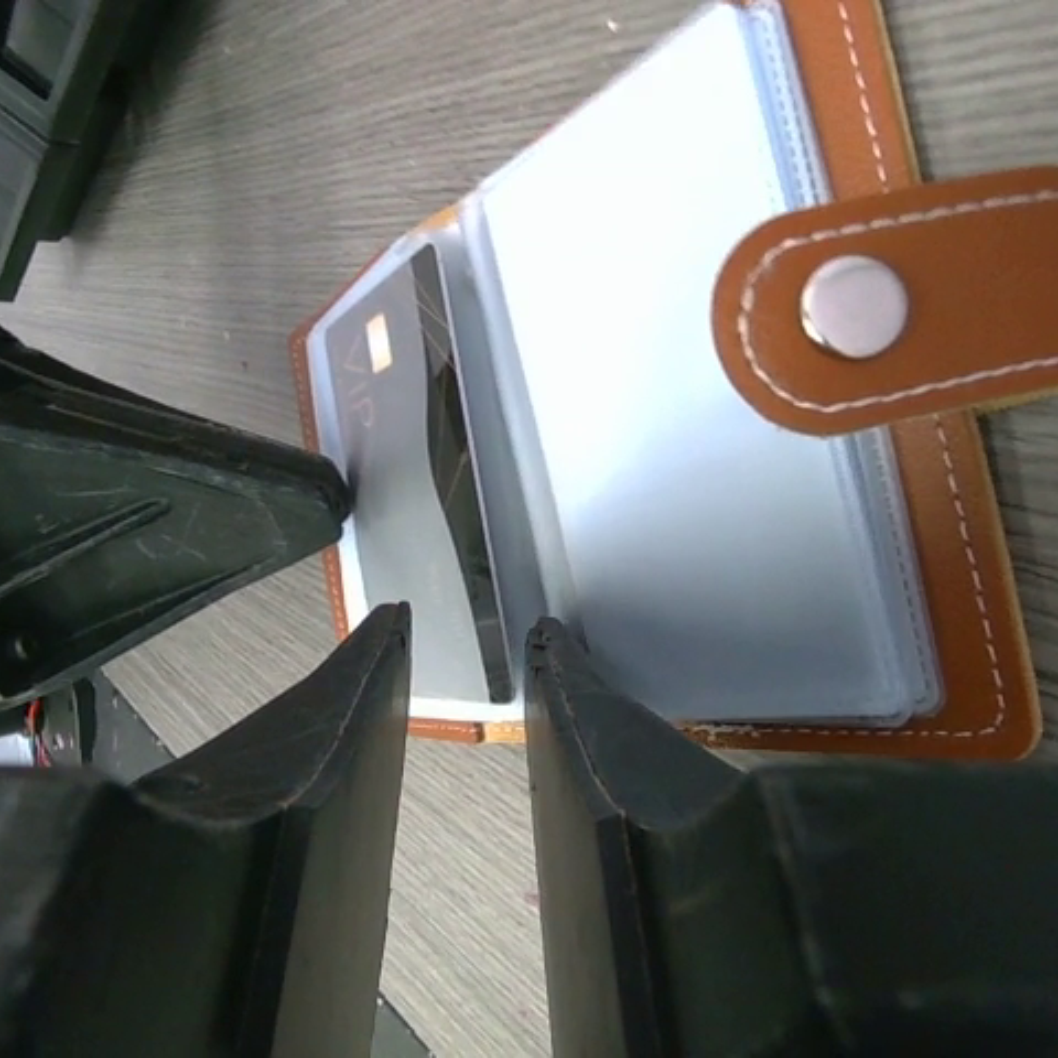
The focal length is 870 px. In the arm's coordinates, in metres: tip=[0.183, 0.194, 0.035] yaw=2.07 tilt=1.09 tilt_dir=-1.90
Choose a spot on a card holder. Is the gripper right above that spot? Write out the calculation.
Card holder: pixel (1001, 325)
Where the gripper would land: (500, 624)
Offset right in the image ≈ 0.079 m
Offset up in the image ≈ 0.049 m
Image right, in the arm's axes = (cos(yaw), sin(yaw)) = (cos(2.07), sin(2.07)) = (-0.479, 0.878)
Image up, in the arm's axes = (-sin(yaw), cos(yaw)) = (-0.878, -0.479)
Move = offset right × image right + offset up × image up = 0.079 × (-0.479, 0.878) + 0.049 × (-0.878, -0.479) = (-0.081, 0.046) m
New position = tip + move = (0.183, 0.194) + (-0.081, 0.046) = (0.102, 0.240) m
Length of the move = √((-0.081)² + 0.046²) = 0.093 m
Lined up (within 0.02 m)? 0.093 ≥ 0.02, so no
